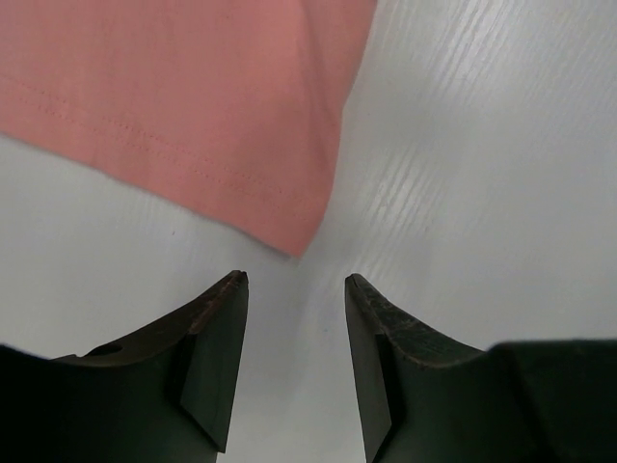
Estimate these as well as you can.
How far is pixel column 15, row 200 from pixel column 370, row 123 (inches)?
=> 6.7 in
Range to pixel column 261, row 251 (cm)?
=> 18.5 cm
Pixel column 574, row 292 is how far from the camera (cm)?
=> 19.5 cm
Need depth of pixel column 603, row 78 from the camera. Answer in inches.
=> 6.6 in
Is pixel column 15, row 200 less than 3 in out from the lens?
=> Nope
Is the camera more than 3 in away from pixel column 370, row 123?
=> Yep
